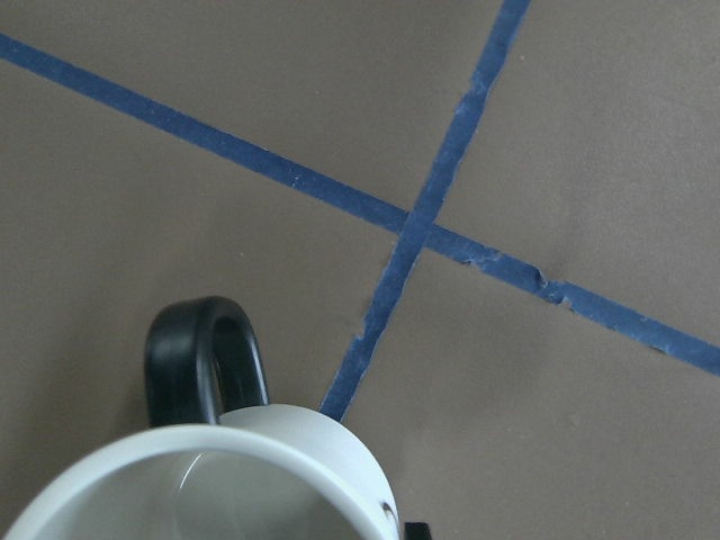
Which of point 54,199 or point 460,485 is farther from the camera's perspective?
point 54,199

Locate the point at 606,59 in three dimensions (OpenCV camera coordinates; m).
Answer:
(0.096, -0.084, 0.204)

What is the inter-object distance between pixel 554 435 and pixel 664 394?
0.139 feet

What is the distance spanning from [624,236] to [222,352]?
0.498 ft

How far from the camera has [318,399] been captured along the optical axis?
198mm

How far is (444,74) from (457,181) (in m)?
0.044

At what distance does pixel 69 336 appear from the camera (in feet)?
0.682

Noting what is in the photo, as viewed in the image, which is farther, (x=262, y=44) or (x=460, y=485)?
(x=262, y=44)

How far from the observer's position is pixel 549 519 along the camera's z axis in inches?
7.35

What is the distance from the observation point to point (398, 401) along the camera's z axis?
0.641 ft

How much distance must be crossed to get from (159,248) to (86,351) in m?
0.050

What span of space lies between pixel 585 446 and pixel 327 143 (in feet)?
0.490

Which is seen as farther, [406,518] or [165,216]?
[165,216]

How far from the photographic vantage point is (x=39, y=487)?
0.202 metres

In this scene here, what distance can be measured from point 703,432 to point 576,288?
2.64 inches

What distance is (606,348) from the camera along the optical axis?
19.2 centimetres

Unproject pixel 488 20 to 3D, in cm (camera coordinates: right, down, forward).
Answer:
(5.1, -10.1, 21.0)

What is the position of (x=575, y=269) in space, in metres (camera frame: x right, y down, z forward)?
(0.080, -0.001, 0.196)

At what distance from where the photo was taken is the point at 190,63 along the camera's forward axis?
0.217 m

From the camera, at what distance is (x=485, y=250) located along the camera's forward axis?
199 mm

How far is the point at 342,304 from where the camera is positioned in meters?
0.201
